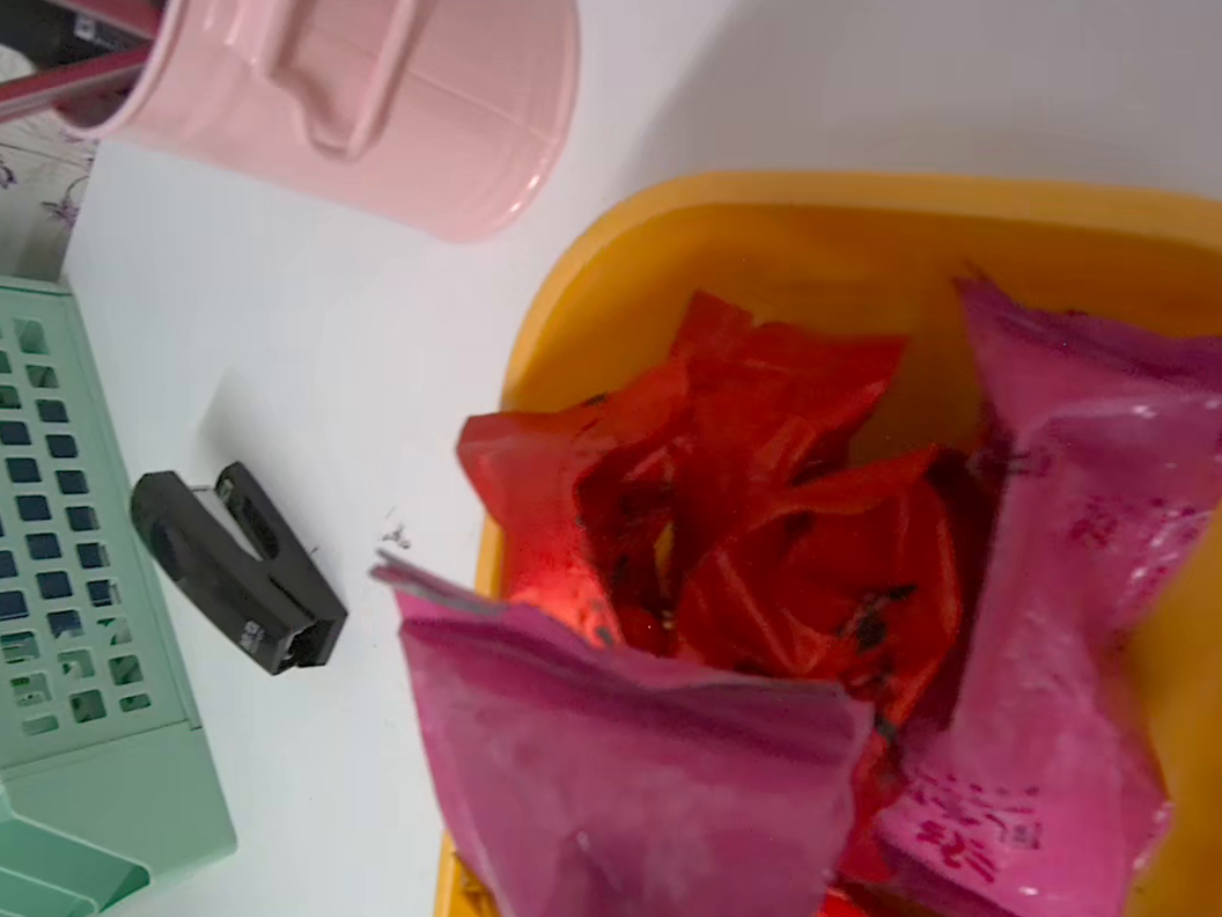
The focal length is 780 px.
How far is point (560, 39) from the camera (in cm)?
22.4
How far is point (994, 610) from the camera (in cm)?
13.1
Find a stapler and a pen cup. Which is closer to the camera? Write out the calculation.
Stapler: pixel (237, 569), depth ≈ 31.3 cm
Pen cup: pixel (361, 60), depth ≈ 18.2 cm
Depths: 18.2 < 31.3
Answer: pen cup
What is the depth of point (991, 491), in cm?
13.7
